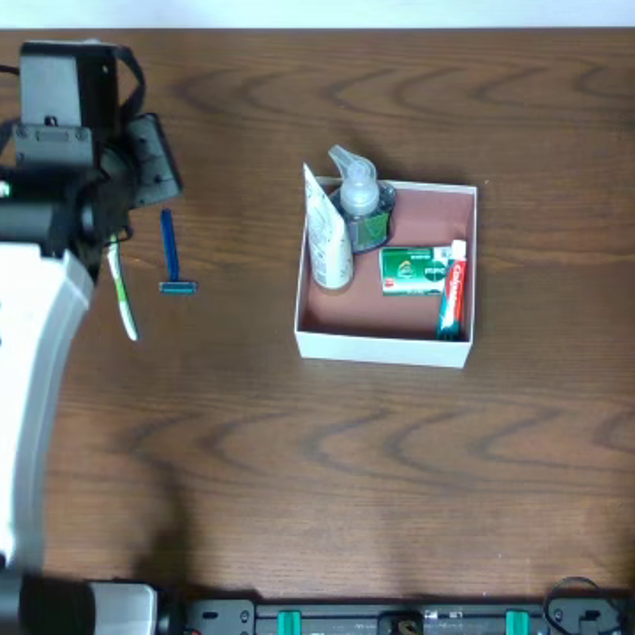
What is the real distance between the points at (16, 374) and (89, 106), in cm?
19.2
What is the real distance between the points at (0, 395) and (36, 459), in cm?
4.3
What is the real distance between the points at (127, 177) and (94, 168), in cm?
7.2
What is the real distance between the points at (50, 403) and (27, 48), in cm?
22.0
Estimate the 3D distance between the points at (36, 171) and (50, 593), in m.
0.241
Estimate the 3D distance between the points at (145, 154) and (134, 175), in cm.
3.2
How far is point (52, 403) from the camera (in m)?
0.466
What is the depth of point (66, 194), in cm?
46.9
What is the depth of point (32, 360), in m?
0.439
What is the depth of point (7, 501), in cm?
41.2
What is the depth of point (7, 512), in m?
0.410
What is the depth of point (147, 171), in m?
0.644
